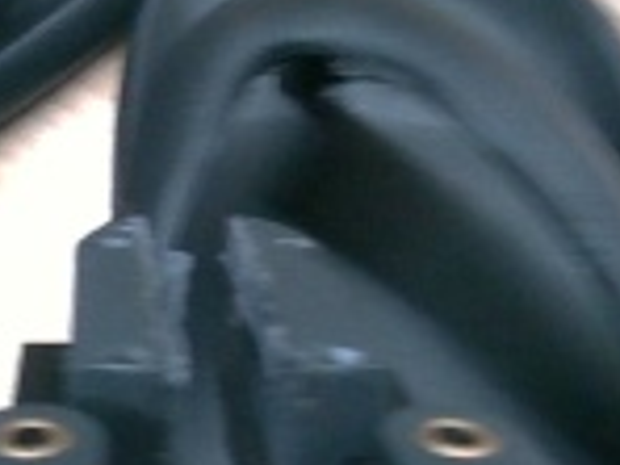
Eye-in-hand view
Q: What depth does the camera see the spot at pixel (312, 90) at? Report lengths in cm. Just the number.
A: 17.3
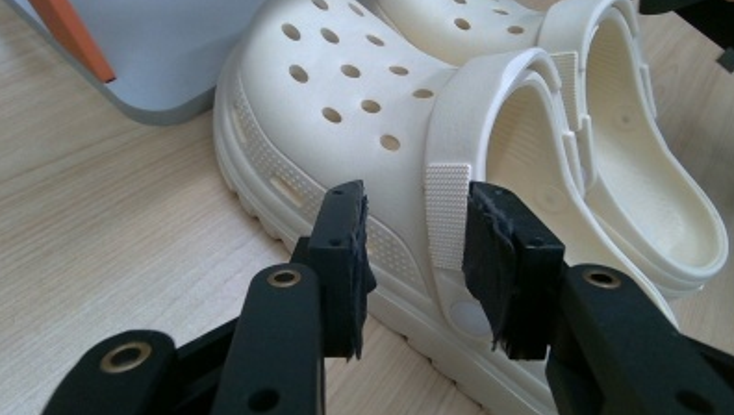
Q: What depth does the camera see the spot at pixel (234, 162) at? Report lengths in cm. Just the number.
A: 18.8
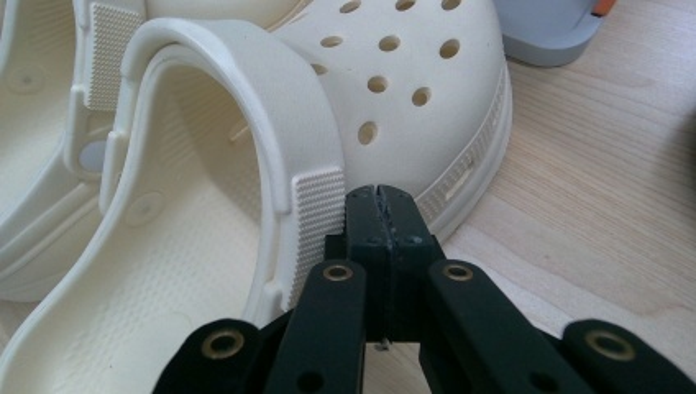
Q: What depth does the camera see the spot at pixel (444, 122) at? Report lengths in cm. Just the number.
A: 12.9
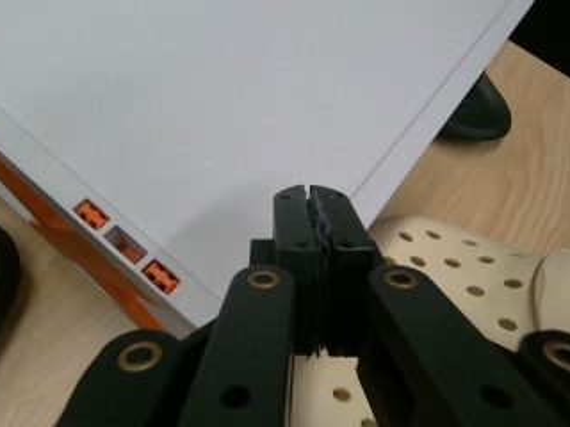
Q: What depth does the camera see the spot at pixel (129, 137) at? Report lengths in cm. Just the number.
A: 11.8
